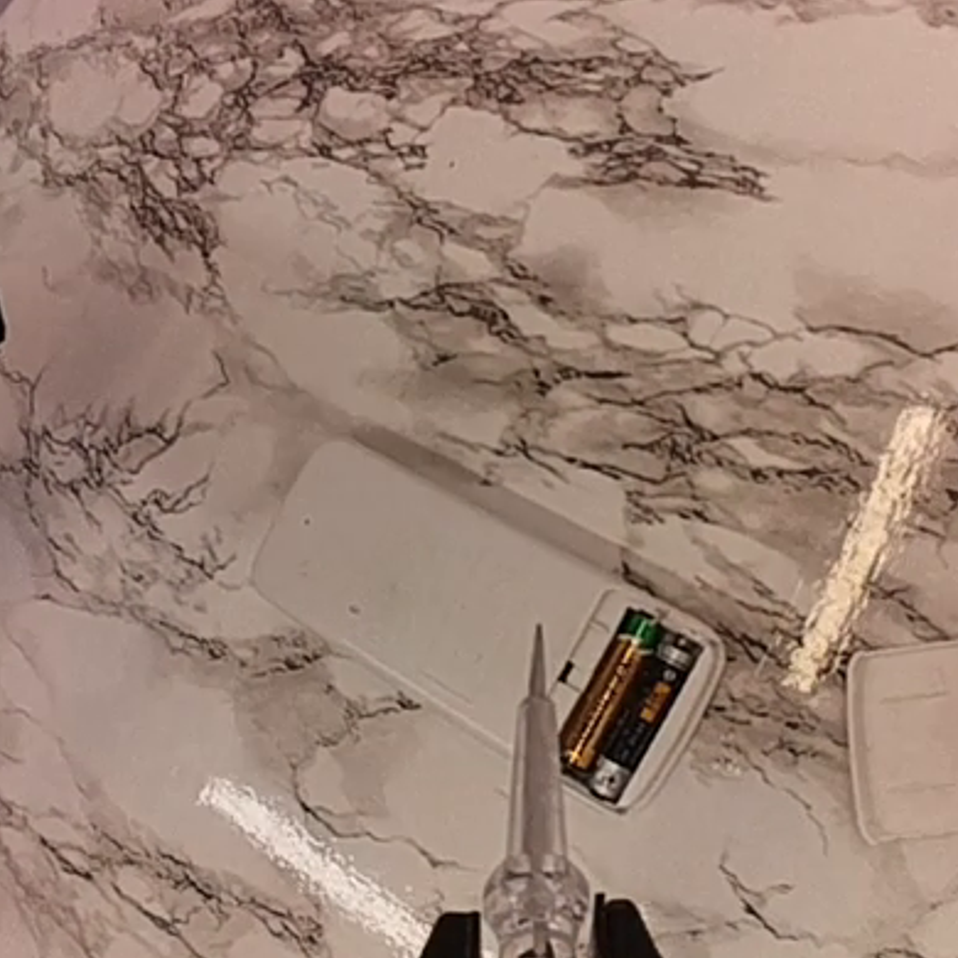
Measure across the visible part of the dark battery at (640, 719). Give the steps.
True size ≈ 4.5 cm
Edges: (600, 796), (685, 636)
Apparent size = √((685 − 600)² + (796 − 636)²) = 181 px
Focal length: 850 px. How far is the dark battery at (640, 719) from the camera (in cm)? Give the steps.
Depth = focal length × true size ÷ apparent size = 850 × 4.5 ÷ 181 = 21.1 cm
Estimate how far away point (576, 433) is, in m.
0.241
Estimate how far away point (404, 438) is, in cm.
25.8
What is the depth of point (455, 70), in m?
0.292
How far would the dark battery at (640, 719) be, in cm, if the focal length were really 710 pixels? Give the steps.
Depth = focal length × true size ÷ apparent size = 710 × 4.5 ÷ 181 = 17.7 cm
